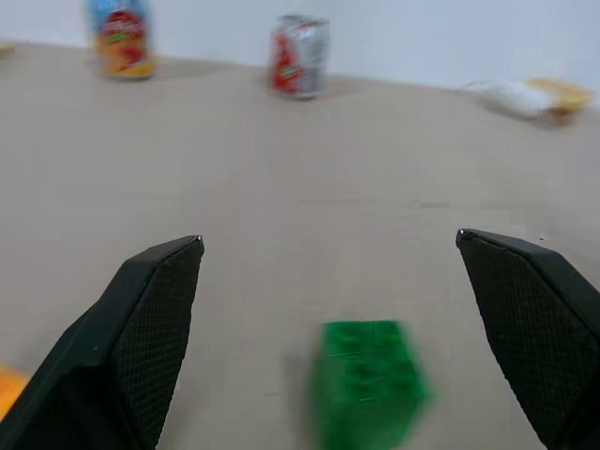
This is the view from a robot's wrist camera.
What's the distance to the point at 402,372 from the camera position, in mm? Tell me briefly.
The camera is 130 millimeters from the point at 402,372.
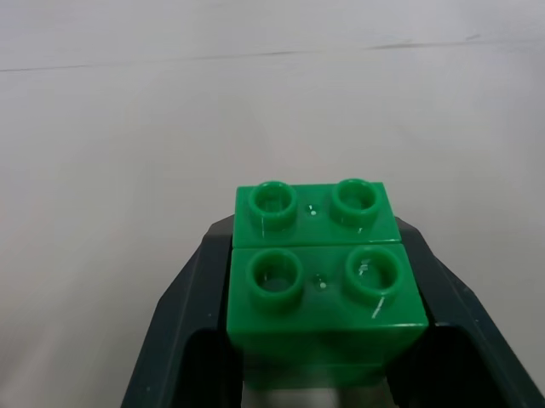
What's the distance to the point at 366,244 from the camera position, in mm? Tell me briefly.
The camera is 68 millimeters from the point at 366,244.
